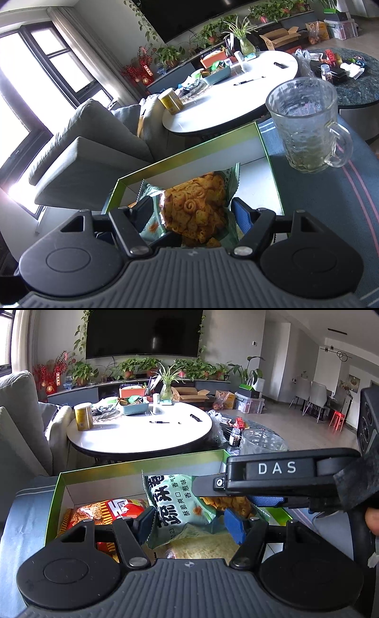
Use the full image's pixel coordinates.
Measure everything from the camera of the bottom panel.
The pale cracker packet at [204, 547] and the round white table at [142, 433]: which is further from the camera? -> the round white table
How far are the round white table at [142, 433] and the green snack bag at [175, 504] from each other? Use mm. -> 604mm
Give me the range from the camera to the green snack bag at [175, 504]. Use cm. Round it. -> 15cm
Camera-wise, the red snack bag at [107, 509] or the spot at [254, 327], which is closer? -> the red snack bag at [107, 509]
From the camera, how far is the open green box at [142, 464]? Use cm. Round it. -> 26cm
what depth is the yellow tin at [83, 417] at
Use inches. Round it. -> 27in
